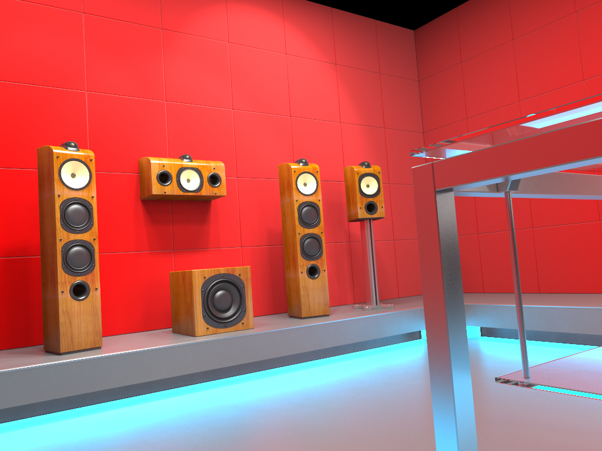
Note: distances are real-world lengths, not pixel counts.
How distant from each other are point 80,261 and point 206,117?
149 centimetres

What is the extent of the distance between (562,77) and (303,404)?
3079 millimetres

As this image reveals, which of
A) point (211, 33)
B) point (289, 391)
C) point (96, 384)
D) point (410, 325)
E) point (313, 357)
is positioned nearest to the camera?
point (96, 384)

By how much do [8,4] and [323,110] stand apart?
2.27 m

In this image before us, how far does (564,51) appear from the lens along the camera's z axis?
3790 mm

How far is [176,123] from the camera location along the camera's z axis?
3.51 m

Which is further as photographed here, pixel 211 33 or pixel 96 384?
pixel 211 33

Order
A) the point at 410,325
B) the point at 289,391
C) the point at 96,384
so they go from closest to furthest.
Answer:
1. the point at 96,384
2. the point at 289,391
3. the point at 410,325

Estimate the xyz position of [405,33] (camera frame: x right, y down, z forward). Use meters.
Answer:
(0.98, -1.81, 4.91)

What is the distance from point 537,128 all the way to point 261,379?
8.54ft

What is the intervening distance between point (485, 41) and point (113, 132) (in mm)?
3061

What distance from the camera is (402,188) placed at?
4.68m

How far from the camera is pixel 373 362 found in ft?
9.95

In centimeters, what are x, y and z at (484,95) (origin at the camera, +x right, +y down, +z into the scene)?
(153, -109, 435)

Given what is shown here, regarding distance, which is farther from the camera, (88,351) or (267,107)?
(267,107)

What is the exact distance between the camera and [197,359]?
260 cm

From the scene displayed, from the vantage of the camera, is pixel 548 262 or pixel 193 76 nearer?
pixel 193 76

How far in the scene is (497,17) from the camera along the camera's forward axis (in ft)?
13.9

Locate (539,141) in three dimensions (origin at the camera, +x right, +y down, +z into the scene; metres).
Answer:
(0.17, -0.06, 0.36)

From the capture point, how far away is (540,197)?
1.85ft

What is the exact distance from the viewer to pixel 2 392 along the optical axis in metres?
2.12

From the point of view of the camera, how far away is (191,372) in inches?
102

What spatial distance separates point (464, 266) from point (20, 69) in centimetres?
363
